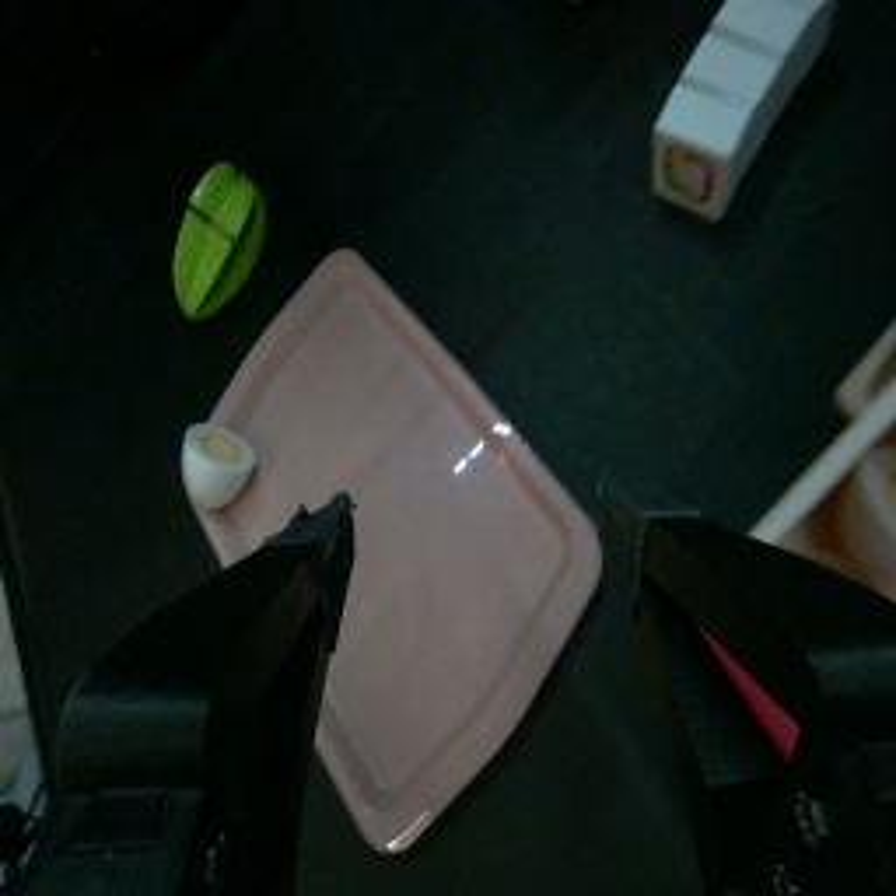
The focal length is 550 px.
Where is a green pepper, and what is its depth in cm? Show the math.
Position in the image: (218, 239)
Edges: (181, 233), (255, 254)
Apparent size = √((255 − 181)² + (254 − 233)²) = 77 px
Actual size ≈ 4.7 cm
Depth = focal length × actual size ÷ apparent size = 550 × 4.7 ÷ 77 = 33.6 cm
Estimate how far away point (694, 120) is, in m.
0.245
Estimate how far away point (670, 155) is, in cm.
25.5
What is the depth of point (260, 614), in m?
0.088
